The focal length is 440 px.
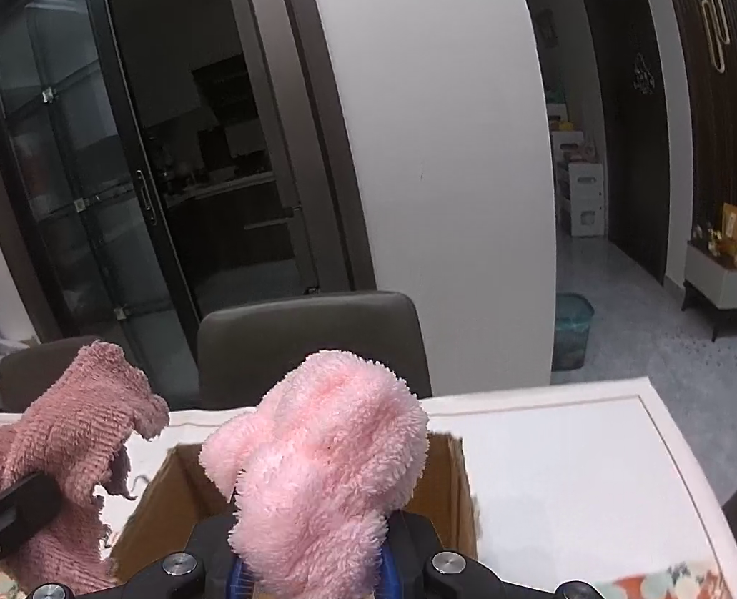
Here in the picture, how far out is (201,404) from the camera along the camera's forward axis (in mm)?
688

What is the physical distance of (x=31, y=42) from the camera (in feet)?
3.823

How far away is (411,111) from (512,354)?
33.77 inches

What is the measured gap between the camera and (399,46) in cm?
110.7

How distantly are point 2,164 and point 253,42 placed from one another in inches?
47.53

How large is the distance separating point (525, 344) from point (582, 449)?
1.053 m

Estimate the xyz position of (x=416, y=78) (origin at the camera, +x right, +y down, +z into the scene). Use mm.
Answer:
(151, -632, 1146)

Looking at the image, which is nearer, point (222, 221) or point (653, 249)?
point (653, 249)

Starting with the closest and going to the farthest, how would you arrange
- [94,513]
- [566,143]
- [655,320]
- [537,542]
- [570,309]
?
[94,513] < [537,542] < [570,309] < [655,320] < [566,143]

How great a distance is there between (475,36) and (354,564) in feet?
4.341

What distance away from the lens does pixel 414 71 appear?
1136 millimetres

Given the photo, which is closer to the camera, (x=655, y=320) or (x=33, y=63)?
(x=33, y=63)

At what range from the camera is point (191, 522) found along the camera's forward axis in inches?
12.66

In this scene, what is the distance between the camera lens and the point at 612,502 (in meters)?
0.370

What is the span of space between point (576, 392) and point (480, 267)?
0.856 metres

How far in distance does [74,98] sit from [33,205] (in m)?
0.533

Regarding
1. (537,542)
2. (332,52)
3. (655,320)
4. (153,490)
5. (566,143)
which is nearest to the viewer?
(153,490)

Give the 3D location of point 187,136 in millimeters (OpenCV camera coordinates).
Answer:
(-1482, -1442, 3371)

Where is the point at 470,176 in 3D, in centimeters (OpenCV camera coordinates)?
(30.6, -36.8, 125.0)

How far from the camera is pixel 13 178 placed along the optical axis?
1.409 metres

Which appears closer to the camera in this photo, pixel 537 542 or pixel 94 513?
pixel 94 513

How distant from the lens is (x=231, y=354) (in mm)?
679

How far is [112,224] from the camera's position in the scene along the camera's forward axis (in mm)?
1520
